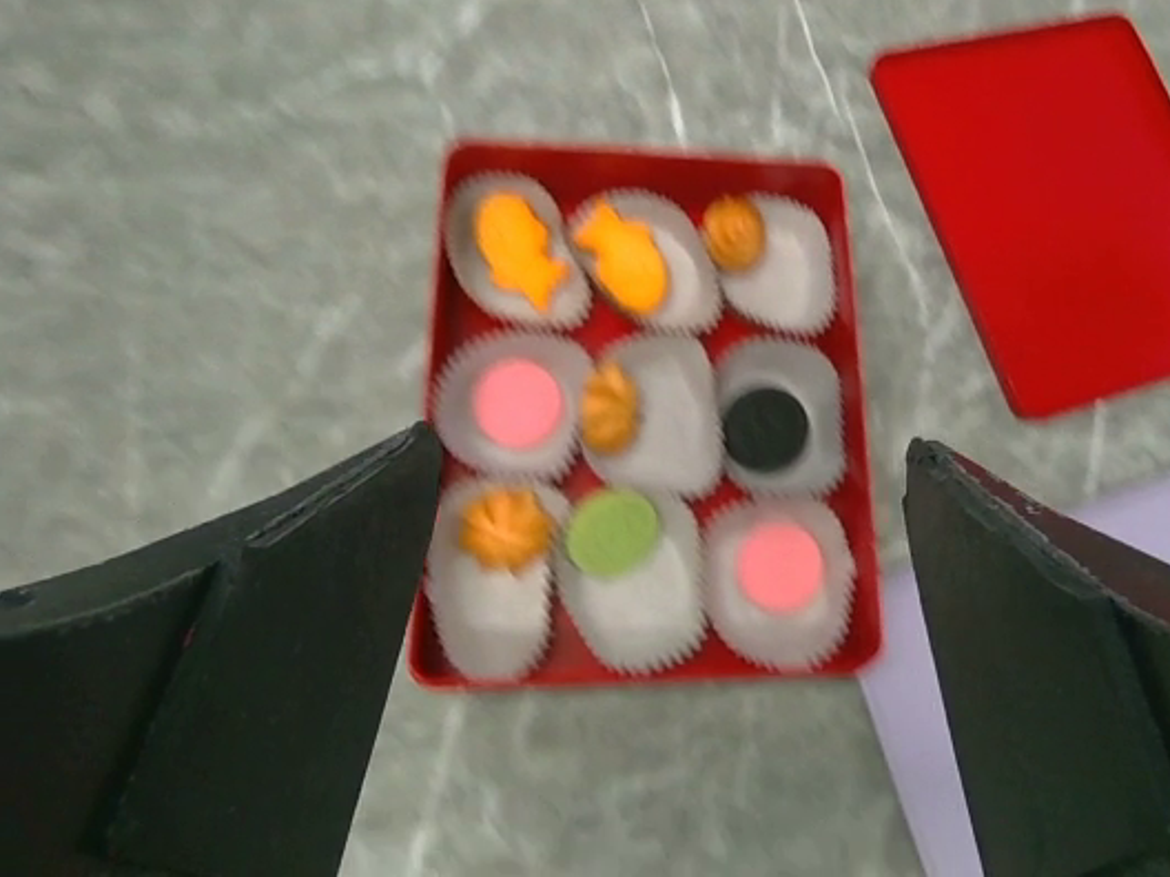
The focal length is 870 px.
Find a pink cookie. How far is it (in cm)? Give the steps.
Pixel: (517, 399)
Endpoints: (475, 383), (557, 423)
Span in the image = √((557 - 475)² + (423 - 383)²) = 91 px
Real span ≈ 4.5 cm
Distance from the camera = focal length · real span / span in the image = 870 · 4.5 / 91 = 43.0 cm
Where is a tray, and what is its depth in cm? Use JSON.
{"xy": [570, 173], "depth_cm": 44.5}
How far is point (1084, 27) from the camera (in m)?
0.584
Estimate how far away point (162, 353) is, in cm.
41.7
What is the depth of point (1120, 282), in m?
0.523
